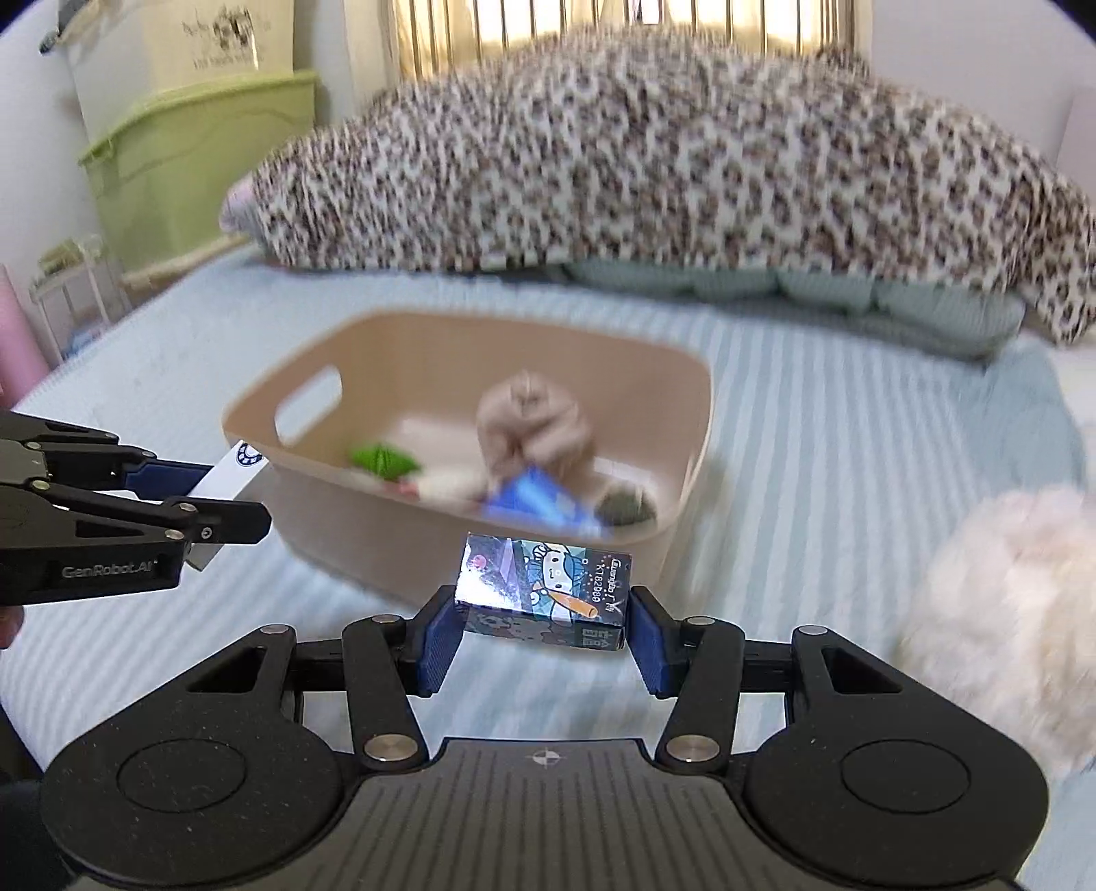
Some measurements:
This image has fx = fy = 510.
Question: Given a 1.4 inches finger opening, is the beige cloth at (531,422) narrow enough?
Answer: No

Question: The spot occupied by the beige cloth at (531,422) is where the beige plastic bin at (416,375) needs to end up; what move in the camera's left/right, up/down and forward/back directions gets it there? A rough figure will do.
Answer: Right by 4 inches; down by 2 inches; back by 4 inches

